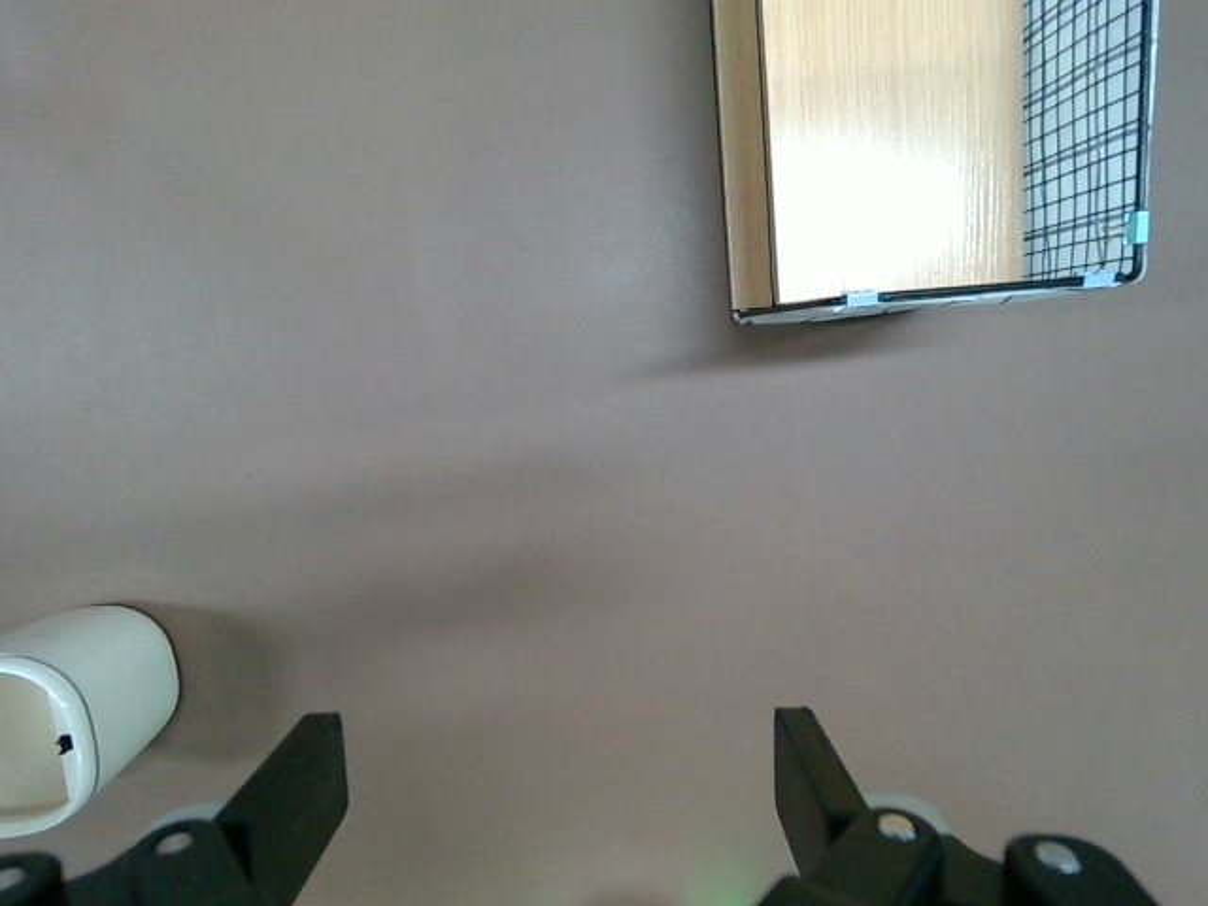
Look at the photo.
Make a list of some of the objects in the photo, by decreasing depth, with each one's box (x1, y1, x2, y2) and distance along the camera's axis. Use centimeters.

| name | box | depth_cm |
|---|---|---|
| white cup | [0, 606, 179, 838] | 51.6 |
| wooden wire mesh box | [713, 0, 1159, 323] | 43.4 |

